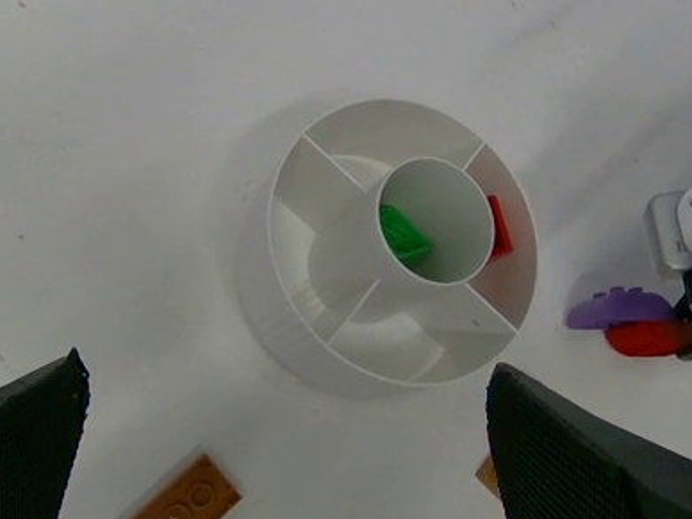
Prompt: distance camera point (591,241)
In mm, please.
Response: Approx. 513 mm.

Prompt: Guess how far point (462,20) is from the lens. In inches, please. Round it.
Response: Approx. 21 in.

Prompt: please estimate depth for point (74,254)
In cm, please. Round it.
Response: Approx. 37 cm.

